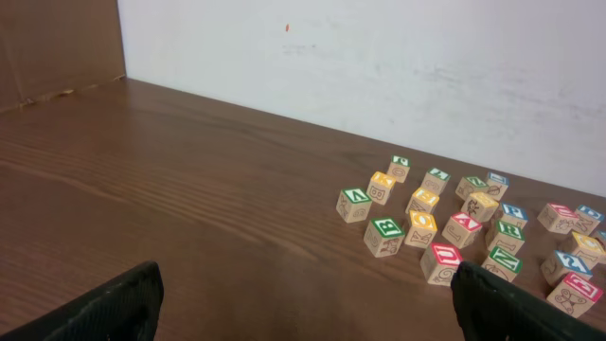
In the direction the fingers point, how far is the pale block at (461, 228) ahead of the jaws?
Answer:
22.9 cm
How should I move, left or right, to get my gripper in line with the pale block at (461, 228)?
Answer:
Right
How far off are the gripper fingertips from the cube at (440, 260)?
Answer:
26.0 cm
